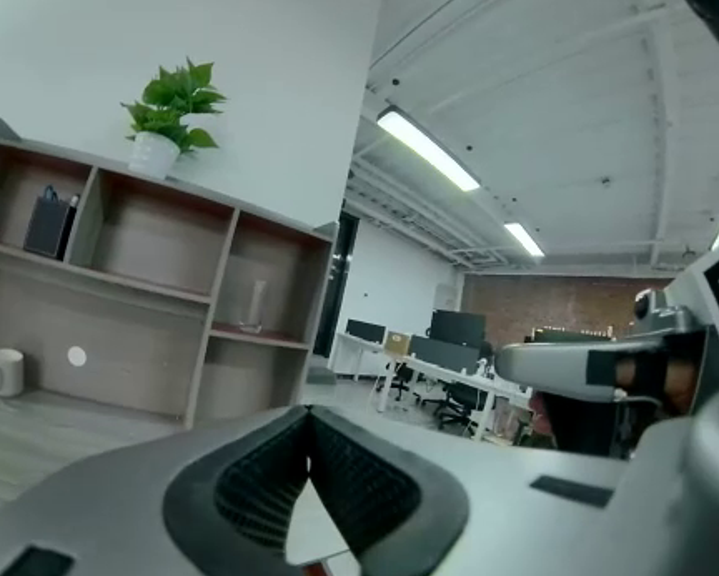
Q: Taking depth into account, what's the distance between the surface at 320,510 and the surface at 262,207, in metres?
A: 0.717
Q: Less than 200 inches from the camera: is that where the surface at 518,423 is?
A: Yep.
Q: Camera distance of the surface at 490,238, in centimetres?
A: 427.2
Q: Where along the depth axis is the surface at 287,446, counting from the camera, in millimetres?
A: 82
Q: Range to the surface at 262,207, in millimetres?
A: 628
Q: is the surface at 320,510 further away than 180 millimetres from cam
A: Yep.
